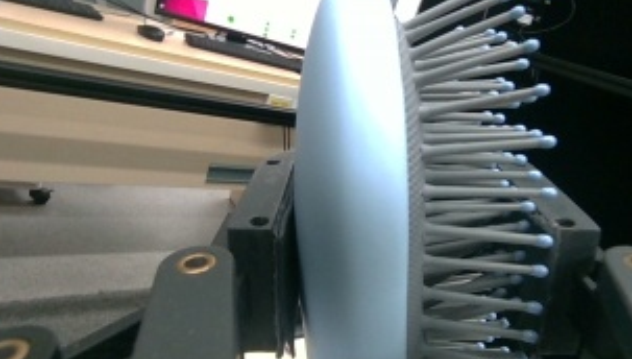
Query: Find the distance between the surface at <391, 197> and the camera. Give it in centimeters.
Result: The depth is 7.2 centimetres.
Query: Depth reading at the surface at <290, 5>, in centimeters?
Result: Roughly 164.8 centimetres from the viewpoint.
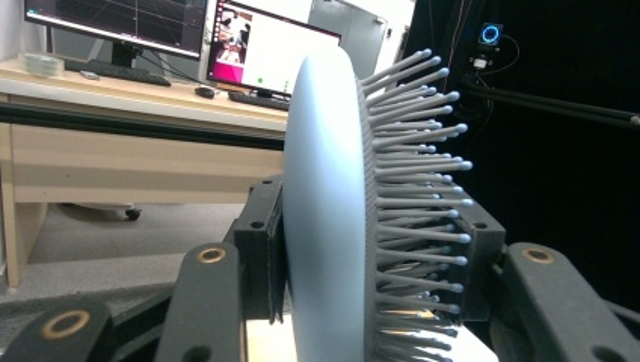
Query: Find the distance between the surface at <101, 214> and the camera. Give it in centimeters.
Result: The depth is 165.5 centimetres.
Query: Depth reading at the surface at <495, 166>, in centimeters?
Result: Roughly 123.6 centimetres from the viewpoint.
